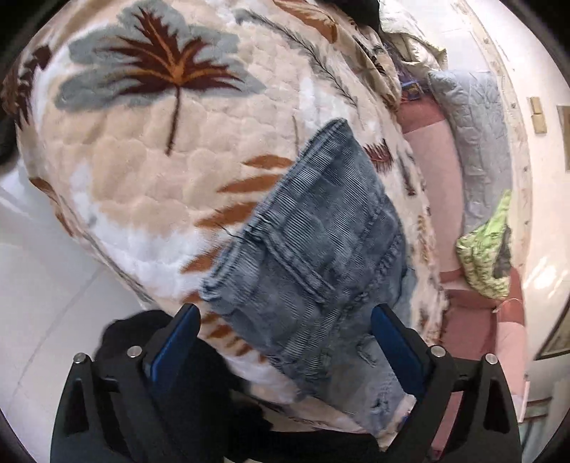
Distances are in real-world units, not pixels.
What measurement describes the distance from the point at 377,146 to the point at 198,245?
0.318 metres

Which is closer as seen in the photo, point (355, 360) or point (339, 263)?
point (339, 263)

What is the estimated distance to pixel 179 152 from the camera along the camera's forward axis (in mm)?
101

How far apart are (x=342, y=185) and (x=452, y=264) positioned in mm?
923

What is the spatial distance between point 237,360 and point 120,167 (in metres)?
0.160

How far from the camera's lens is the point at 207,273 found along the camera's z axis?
12.1 cm

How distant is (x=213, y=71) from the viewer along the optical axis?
0.349ft

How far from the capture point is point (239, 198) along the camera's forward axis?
125 millimetres

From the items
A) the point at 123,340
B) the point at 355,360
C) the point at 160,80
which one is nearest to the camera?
the point at 160,80

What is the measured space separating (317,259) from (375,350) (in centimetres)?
15.6

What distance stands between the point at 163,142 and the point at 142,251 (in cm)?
6.0

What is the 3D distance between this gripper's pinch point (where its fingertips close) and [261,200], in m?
0.064

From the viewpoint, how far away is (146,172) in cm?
9.3

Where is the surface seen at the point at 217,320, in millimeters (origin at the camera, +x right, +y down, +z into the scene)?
(-44, 49, 133)

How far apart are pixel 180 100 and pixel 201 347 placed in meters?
0.186

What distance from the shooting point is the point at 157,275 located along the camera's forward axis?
0.109m

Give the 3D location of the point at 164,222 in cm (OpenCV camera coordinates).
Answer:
(-6.4, -1.2, 10.3)

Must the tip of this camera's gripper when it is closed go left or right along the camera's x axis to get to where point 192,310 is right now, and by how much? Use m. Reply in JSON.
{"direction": "left", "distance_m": 0.045}

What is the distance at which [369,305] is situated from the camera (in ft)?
0.506

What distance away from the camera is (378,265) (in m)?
0.157

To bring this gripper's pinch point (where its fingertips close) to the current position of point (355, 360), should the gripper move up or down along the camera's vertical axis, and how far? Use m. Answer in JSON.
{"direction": "down", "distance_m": 0.071}

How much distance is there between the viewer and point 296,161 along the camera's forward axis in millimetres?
137

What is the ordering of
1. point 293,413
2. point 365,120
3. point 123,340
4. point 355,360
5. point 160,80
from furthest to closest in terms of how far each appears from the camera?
1. point 365,120
2. point 293,413
3. point 355,360
4. point 123,340
5. point 160,80

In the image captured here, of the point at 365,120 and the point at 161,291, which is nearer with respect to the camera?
the point at 161,291

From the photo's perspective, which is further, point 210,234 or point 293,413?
point 293,413

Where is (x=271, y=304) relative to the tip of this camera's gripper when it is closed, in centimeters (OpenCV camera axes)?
(-0.6, -0.6, -2.8)

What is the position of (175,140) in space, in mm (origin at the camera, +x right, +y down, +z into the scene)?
(-59, -57, 99)
